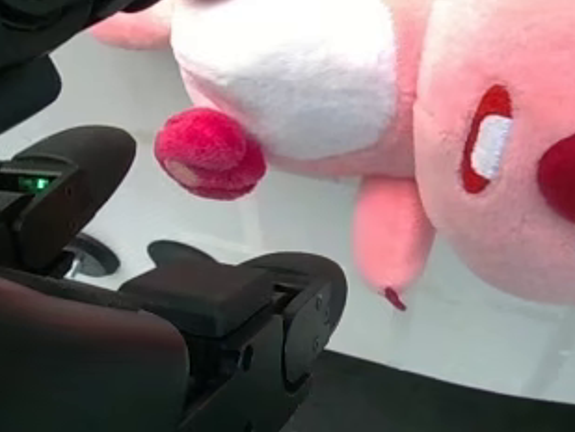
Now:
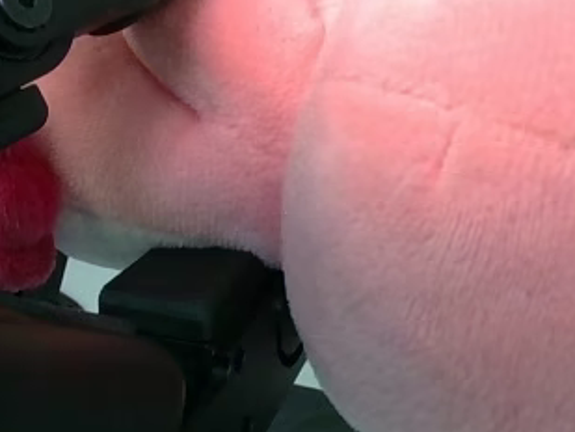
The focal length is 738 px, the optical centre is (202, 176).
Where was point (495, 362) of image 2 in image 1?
[545, 222]
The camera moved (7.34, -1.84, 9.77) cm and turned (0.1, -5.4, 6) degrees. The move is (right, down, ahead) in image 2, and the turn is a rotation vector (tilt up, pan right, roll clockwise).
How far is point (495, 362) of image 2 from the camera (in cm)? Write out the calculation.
Same point in image 1: (545, 222)
Lens distortion: small
Without the rotation = (545, 222) rotated by (-0.1, 5.4, -6) degrees = (637, 184)
Shift in y = 184 - 362 = -178 px
Pixels from centre = 184 - 176 = 8 px
Depth = (focal length * move down - pixels from centre * move ahead) / shift = (738 * (-1.84) - 8 * 9.77) / (-178) = (-1357.92 - 78.16) / (-178) = -1436.08 / (-178) = 8.1 cm
